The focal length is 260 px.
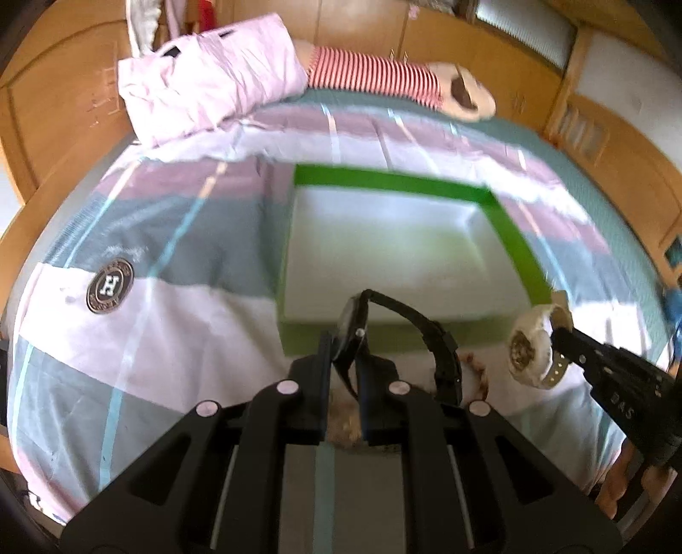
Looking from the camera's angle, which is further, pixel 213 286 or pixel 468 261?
pixel 468 261

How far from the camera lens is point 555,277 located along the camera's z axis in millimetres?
338

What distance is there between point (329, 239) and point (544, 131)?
1.72m

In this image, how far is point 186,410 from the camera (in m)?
0.17

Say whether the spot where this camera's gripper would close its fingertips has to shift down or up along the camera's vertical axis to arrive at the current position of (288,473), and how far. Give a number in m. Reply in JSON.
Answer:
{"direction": "down", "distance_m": 0.125}

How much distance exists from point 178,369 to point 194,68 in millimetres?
625

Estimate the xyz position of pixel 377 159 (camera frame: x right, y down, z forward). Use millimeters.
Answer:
(69, -214, 469)

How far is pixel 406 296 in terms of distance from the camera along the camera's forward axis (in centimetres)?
28.0

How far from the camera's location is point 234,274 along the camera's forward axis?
0.27 m

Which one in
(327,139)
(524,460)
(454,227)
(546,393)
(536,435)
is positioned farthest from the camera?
(327,139)

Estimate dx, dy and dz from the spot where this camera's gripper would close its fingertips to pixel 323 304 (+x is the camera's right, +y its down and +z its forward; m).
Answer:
(-0.018, -0.001, 0.131)

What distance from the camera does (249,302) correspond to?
0.25 m

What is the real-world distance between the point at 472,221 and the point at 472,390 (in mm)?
259

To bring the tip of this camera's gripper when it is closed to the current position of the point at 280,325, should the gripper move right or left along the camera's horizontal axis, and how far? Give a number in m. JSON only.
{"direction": "left", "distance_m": 0.042}

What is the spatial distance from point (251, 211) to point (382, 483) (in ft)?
1.13

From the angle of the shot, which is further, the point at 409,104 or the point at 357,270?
the point at 409,104

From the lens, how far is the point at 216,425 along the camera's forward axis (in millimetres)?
56

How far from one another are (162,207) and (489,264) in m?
0.48

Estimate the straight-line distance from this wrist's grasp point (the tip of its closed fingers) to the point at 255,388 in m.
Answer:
0.12

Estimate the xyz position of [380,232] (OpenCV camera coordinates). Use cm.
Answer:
(5.2, -5.1, 33.8)

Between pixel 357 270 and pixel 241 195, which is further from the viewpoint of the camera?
pixel 241 195

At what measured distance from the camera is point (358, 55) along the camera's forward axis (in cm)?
77.2

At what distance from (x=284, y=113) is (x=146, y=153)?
355 millimetres

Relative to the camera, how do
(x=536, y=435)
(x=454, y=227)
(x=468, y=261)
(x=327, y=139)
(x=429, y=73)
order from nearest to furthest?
(x=536, y=435) < (x=468, y=261) < (x=454, y=227) < (x=327, y=139) < (x=429, y=73)

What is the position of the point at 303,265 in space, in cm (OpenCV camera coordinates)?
(-4.1, -0.6, 28.8)

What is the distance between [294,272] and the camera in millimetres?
280

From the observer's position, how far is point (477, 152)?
586mm
